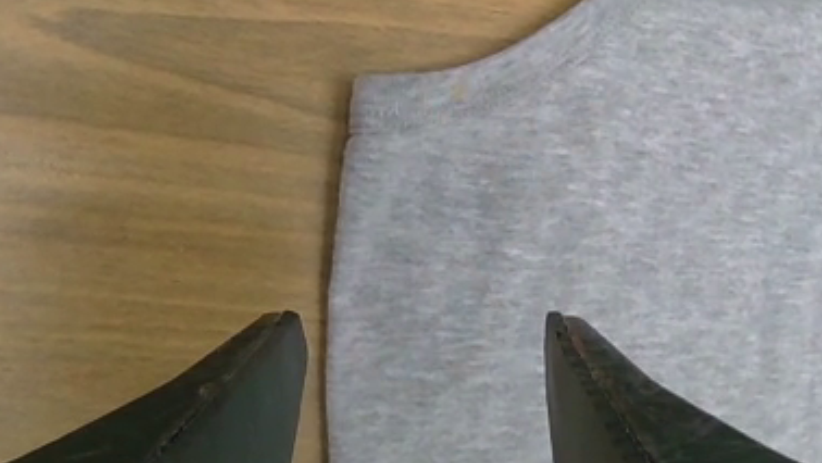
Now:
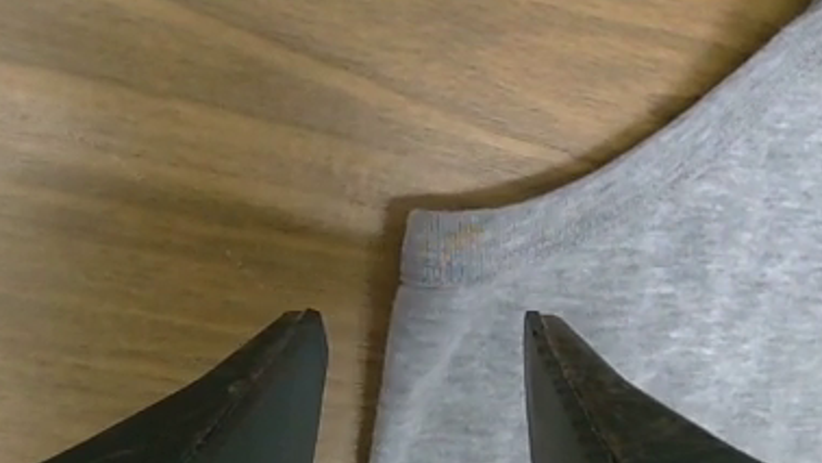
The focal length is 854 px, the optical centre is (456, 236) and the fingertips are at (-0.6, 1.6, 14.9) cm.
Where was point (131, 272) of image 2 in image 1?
[97, 264]
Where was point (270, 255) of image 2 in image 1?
[205, 241]
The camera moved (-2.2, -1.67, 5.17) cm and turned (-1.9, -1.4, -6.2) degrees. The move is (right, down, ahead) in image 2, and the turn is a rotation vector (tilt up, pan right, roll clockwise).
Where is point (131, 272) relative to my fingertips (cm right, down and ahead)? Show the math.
Match in image 1: (97, 264)
Lens distortion: small
Corrected for the turn = (97, 264) rotated by (1.9, 1.4, 6.2) degrees = (122, 198)
Parallax in y = 198 - 272 = -74 px
Pixels from centre = 198 - 236 = -38 px
Depth = (focal length * move down - pixels from centre * move ahead) / parallax = (854 * (-1.67) - (-38) * 5.17) / (-74) = (-1426.18 - (-196.46)) / (-74) = -1229.72 / (-74) = 16.6 cm
Right of the camera = (x - centre x) * depth / focal length = (131 - 456) * 16.6 / 854 = -6.3 cm
Down from the camera = (y - centre y) * depth / focal length = (272 - 236) * 16.6 / 854 = 0.7 cm
Offset = (right, down, depth) - fingertips = (-6.3, 0.7, 16.6) - (-0.6, 1.6, 14.9) = (-5.7, -0.9, 1.7) cm
Would the fingertips close on that exact spot? no
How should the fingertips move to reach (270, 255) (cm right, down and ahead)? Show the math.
Match in image 1: (205, 241)
Lens distortion: small
Corrected for the turn = (205, 241) rotated by (1.9, 1.4, 6.2) degrees = (230, 187)
Parallax in y = 187 - 255 = -68 px
Pixels from centre = 187 - 236 = -49 px
Depth = (focal length * move down - pixels from centre * move ahead) / parallax = (854 * (-1.67) - (-49) * 5.17) / (-68) = (-1426.18 - (-253.33)) / (-68) = -1172.85 / (-68) = 17.2 cm
Right of the camera = (x - centre x) * depth / focal length = (270 - 456) * 17.2 / 854 = -3.7 cm
Down from the camera = (y - centre y) * depth / focal length = (255 - 236) * 17.2 / 854 = 0.4 cm
Offset = (right, down, depth) - fingertips = (-3.7, 0.4, 17.2) - (-0.6, 1.6, 14.9) = (-3.1, -1.2, 2.3) cm
Would the fingertips close on that exact spot? no
